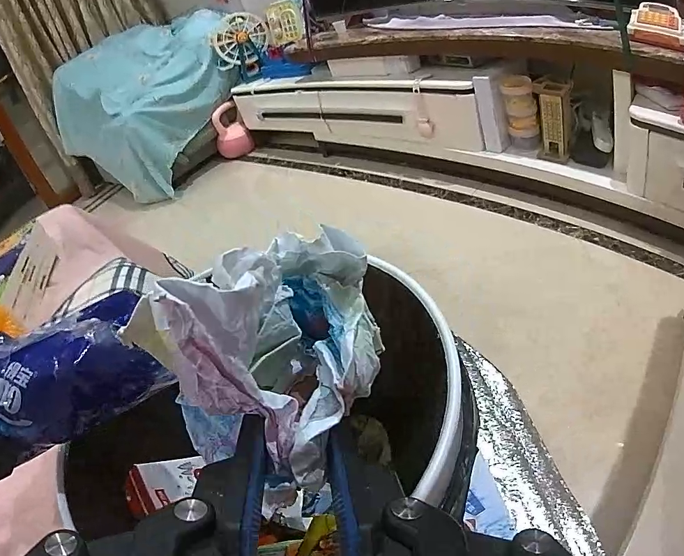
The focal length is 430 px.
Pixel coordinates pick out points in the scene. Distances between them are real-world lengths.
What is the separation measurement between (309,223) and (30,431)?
1198 millimetres

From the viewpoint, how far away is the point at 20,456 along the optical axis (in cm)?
12.4

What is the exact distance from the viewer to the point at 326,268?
0.444 ft

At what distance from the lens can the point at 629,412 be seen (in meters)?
0.587

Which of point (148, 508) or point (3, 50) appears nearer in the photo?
point (148, 508)

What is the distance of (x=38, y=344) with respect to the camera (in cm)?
12.9

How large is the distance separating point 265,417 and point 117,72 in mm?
2202

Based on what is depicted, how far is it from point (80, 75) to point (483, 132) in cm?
199.6

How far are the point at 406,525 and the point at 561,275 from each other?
0.917 metres

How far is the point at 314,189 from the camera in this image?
4.753ft

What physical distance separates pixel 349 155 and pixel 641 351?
1169mm

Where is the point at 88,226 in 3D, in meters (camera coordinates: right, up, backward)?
(-0.377, 0.086, -0.564)

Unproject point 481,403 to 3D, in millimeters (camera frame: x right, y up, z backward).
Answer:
(168, -144, -475)

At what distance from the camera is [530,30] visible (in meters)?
0.845

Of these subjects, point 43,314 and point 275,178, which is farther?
point 275,178

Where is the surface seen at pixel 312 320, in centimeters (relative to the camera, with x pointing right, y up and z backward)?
(-0.9, -1.3, -12.7)

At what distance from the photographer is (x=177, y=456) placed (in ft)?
0.758

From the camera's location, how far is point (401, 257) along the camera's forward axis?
1058 millimetres

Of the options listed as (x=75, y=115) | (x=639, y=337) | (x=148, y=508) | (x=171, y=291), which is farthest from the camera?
(x=75, y=115)

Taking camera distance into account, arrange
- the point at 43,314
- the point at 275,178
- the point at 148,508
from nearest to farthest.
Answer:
the point at 148,508 → the point at 43,314 → the point at 275,178

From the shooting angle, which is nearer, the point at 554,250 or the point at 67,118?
the point at 554,250

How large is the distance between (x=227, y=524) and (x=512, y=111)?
3.764 feet

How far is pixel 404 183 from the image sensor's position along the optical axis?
1308 mm
